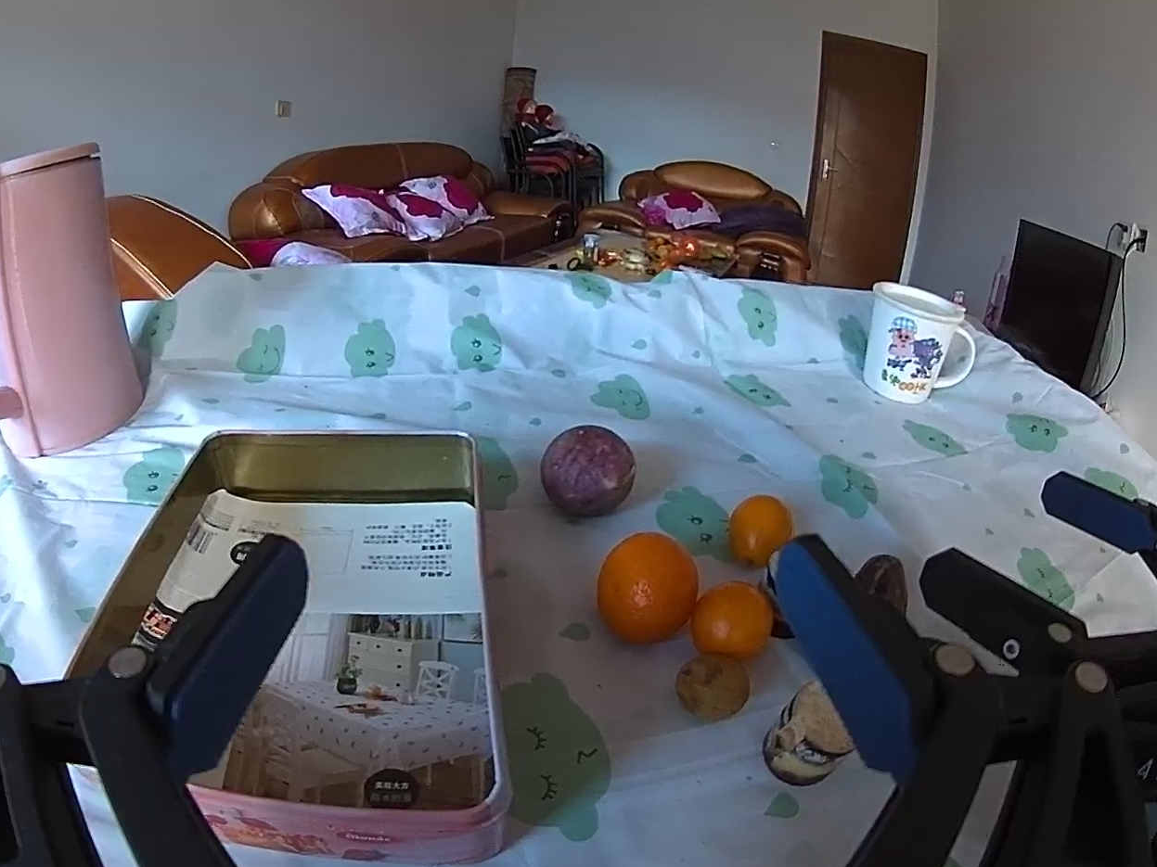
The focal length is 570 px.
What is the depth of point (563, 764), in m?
0.169
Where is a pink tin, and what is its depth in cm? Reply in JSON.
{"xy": [334, 635], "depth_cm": 21.5}
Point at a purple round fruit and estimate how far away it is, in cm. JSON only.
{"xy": [586, 470], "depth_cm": 28.7}
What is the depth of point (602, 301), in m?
0.519
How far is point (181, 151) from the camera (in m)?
2.079
